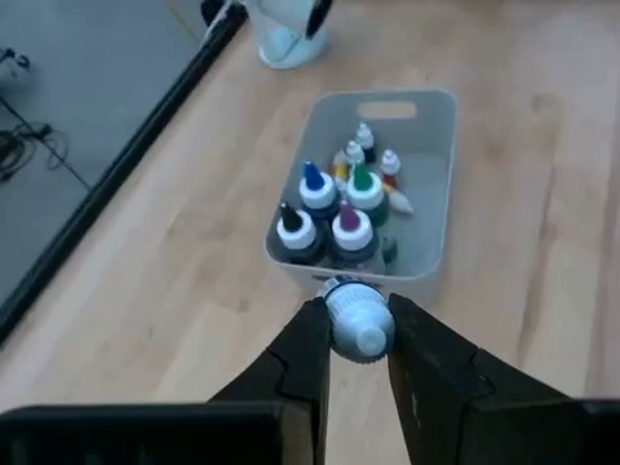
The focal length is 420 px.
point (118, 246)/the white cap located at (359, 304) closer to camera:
the white cap located at (359, 304)
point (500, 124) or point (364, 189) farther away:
point (500, 124)
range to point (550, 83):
46.4cm
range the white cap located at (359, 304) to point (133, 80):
251.7cm
